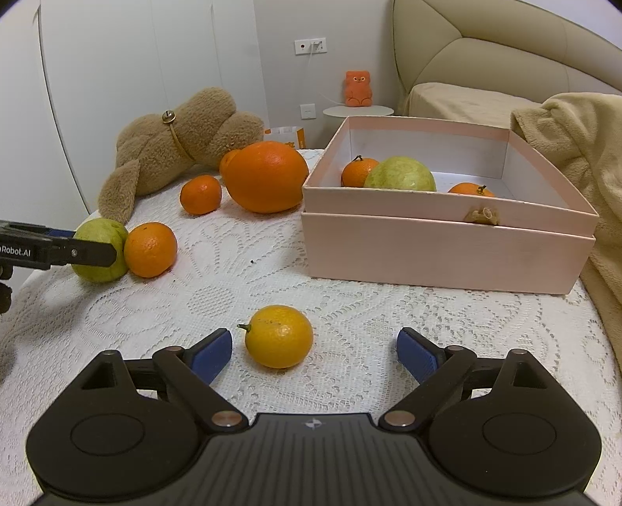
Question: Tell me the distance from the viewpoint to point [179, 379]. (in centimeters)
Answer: 7.0 centimeters

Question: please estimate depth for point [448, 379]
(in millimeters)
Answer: 70 millimeters

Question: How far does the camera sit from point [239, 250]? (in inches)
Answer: 9.4 inches

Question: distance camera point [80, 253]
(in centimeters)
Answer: 16.4 centimeters

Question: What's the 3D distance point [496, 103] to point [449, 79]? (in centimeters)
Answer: 50.6 centimeters

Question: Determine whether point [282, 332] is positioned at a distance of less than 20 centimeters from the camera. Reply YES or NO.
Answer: YES

